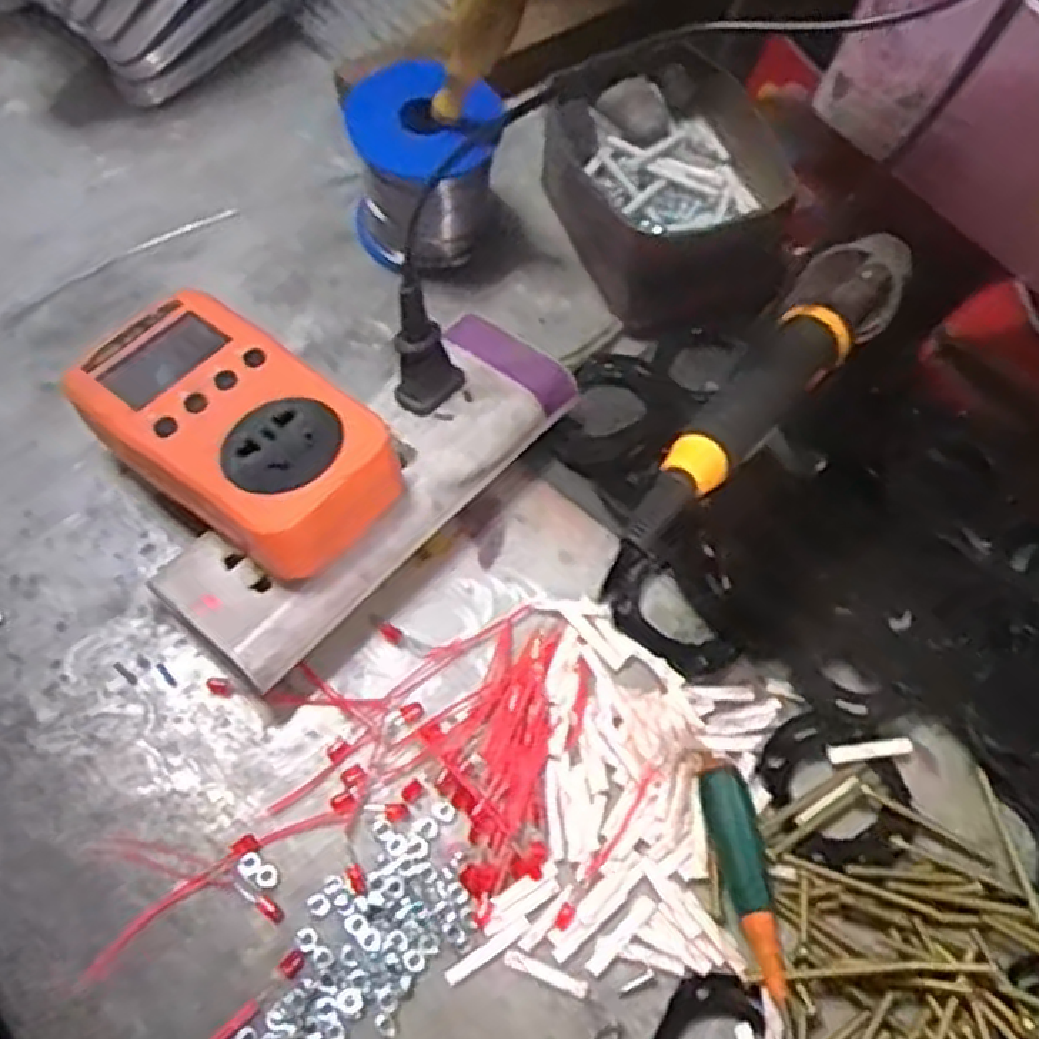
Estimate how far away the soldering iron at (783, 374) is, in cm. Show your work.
Edges: (889, 233), (647, 551)
Real size parallel to the image plane ≈ 12.9 cm
Apparent size = √((889 - 647)² + (551 - 233)²) = 400 px
Focal length ≈ 990 px
Distance from the camera = focal length · real size / apparent size = 990 · 12.9 / 400 = 31.9 cm
